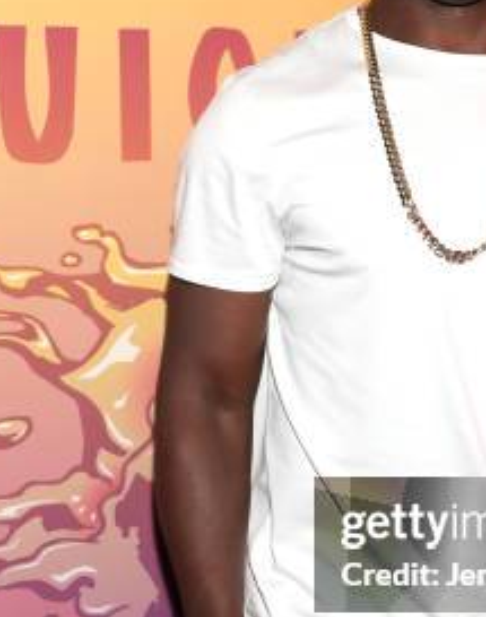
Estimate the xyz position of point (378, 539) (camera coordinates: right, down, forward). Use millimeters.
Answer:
(144, 244, 1473)

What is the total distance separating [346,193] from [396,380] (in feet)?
0.65

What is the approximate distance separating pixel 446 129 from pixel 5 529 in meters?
0.78

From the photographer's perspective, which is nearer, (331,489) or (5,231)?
(331,489)

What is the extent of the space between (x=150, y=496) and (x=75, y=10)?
2.11 ft

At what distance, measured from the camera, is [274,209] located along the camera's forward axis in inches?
56.2

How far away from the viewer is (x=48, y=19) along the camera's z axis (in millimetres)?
1740

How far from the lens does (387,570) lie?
149 cm

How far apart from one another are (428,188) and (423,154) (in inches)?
1.5

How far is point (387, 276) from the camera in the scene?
1419 mm

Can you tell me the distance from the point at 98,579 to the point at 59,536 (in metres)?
0.09

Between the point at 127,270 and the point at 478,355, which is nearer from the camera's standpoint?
the point at 478,355

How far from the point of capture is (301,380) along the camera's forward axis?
1.48 m

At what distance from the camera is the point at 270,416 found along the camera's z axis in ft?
4.99

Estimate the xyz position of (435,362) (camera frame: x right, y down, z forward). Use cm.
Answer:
(20, 6, 143)

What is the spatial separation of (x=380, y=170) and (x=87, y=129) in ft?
1.62

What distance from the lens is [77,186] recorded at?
1.79 metres

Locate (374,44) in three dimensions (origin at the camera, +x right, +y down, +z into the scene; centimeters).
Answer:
(14, -29, 151)

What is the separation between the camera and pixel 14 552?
182 cm

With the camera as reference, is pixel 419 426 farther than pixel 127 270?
No

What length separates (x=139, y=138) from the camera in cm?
182
